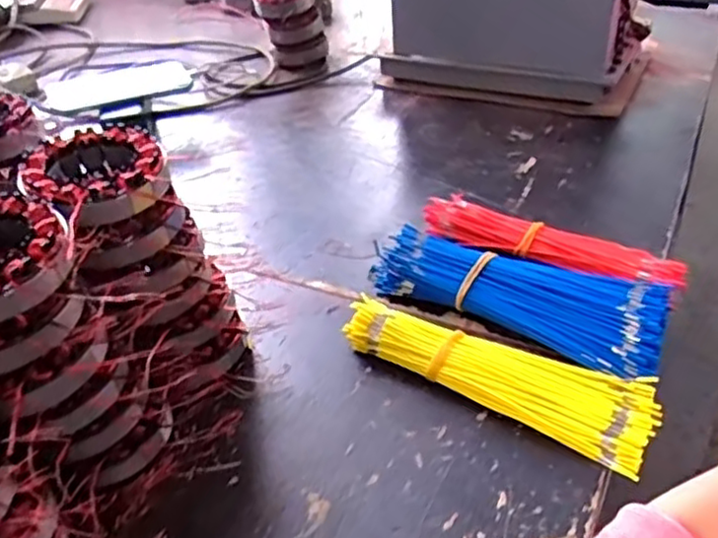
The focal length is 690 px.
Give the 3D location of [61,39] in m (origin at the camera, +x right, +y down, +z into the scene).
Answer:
(-0.514, -0.397, 1.230)

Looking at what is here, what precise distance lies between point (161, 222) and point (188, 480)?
17.7 cm

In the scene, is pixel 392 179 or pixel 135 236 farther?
pixel 392 179

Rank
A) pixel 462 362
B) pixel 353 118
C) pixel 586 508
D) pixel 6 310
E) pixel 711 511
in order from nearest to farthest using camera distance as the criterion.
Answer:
pixel 711 511 < pixel 6 310 < pixel 586 508 < pixel 462 362 < pixel 353 118

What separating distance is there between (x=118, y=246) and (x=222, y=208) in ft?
1.015

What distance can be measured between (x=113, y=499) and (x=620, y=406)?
1.149 ft

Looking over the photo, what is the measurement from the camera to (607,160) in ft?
2.523

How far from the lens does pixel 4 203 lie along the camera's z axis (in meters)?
0.417

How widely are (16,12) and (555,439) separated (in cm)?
121.9

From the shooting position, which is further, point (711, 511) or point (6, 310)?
point (6, 310)

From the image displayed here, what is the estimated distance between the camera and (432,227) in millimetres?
665

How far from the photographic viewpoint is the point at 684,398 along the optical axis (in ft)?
3.868

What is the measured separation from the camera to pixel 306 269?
654 mm

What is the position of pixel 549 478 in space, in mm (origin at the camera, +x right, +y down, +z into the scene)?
(125, 137, 446)

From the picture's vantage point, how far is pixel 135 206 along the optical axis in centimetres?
43.6

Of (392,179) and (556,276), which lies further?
(392,179)

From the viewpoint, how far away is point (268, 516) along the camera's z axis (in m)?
0.453

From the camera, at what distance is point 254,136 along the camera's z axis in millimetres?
892

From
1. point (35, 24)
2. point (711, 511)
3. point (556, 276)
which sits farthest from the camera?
point (35, 24)

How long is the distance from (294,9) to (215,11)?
265 millimetres

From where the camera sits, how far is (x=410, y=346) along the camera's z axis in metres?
0.527

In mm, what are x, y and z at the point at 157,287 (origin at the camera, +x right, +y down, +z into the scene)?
(-134, 12, 469)

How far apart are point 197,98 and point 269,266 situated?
1.563 ft
